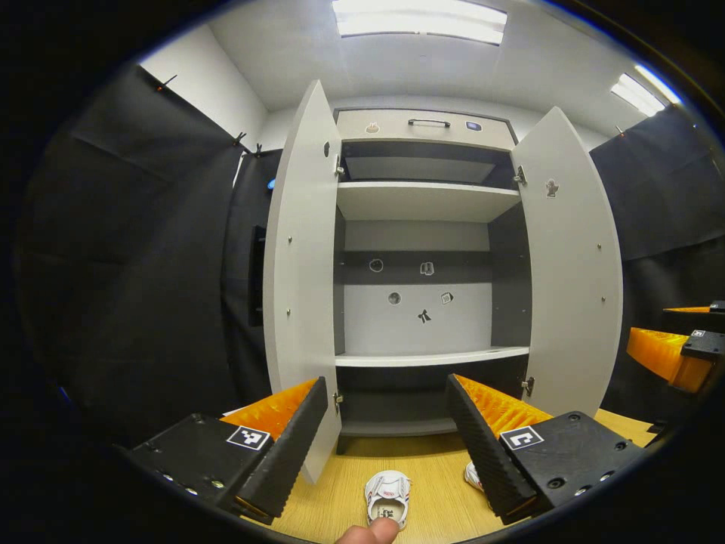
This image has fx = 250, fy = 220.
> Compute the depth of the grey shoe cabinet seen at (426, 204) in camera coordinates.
0.604 metres
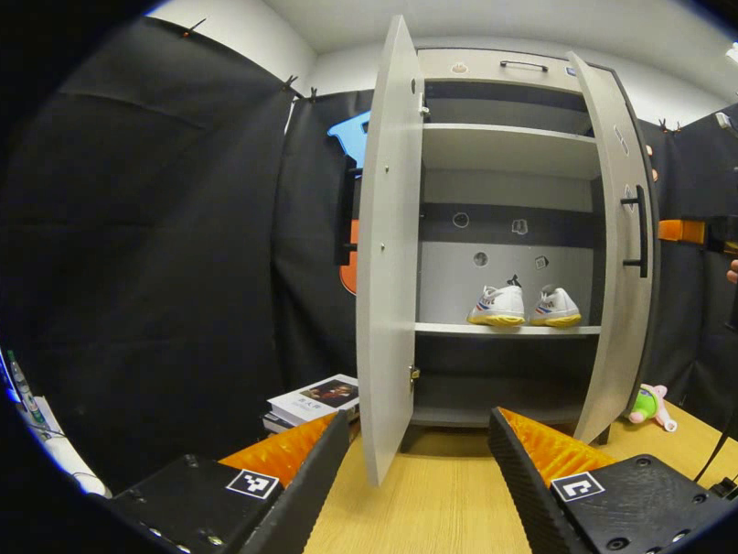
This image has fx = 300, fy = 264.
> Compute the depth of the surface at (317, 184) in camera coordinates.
1.005 metres
